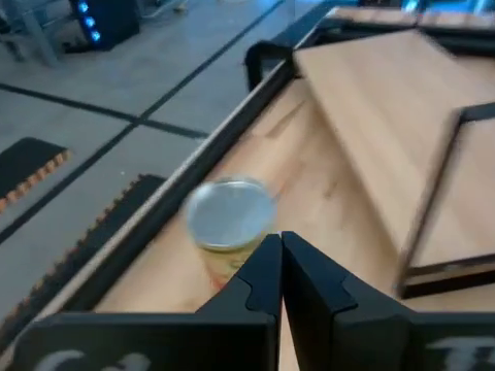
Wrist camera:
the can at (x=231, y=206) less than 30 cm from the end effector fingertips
Yes.

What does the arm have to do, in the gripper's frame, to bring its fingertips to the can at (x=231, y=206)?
Left 2.3 cm; down 4.3 cm; forward 13.4 cm.

